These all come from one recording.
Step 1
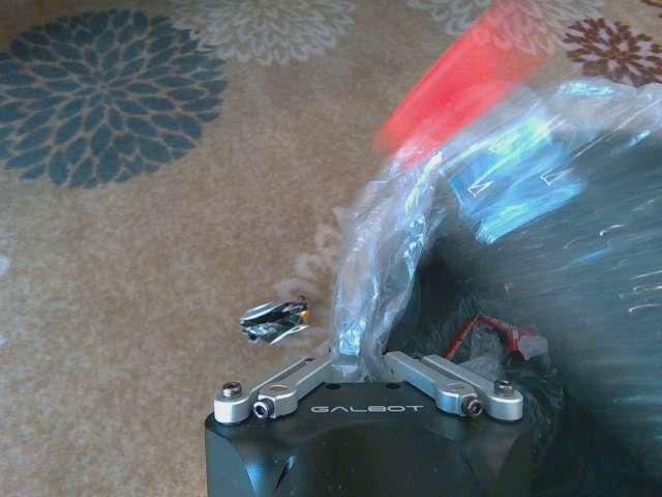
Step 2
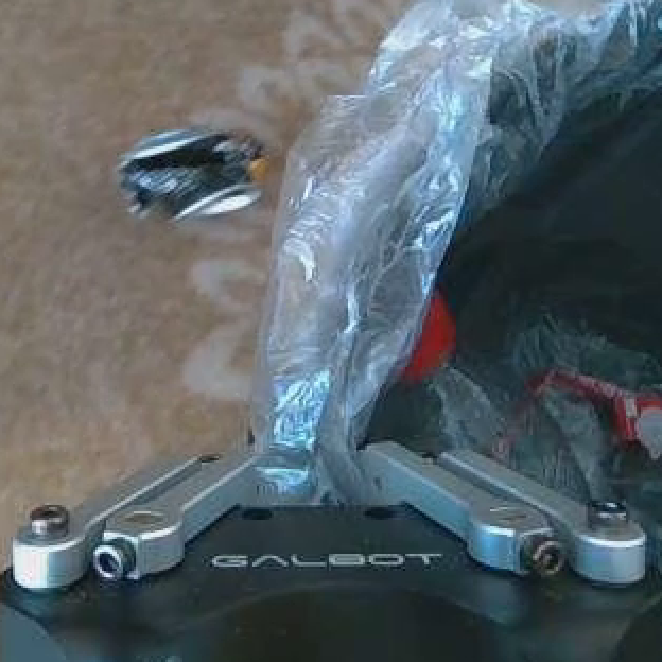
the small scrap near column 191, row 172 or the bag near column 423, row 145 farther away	the small scrap
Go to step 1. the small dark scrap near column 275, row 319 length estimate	0.076 m
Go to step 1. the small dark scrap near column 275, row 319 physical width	0.044 m
